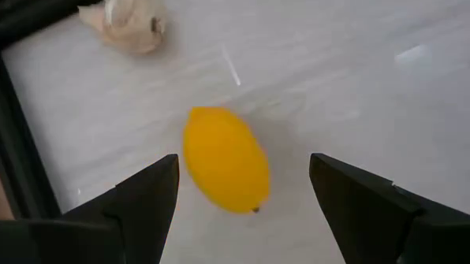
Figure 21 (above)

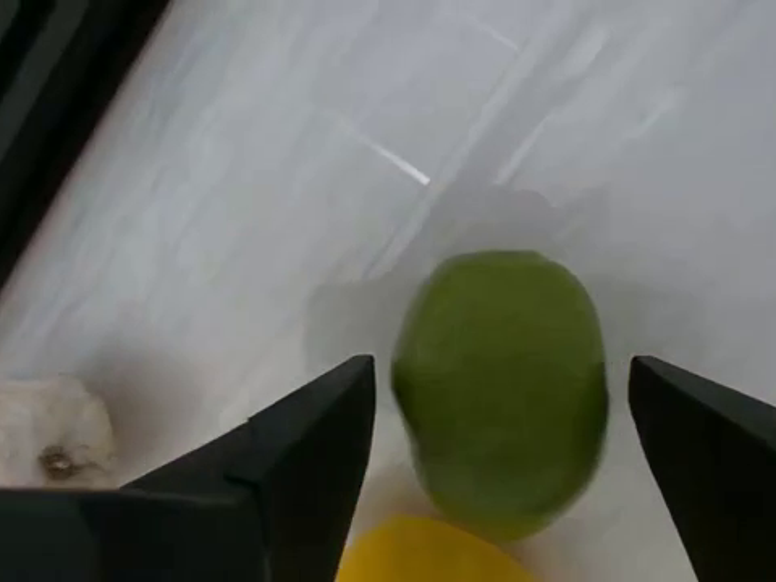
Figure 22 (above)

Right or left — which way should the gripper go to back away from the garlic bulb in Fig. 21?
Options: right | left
right
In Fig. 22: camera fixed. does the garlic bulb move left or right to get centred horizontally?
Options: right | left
right
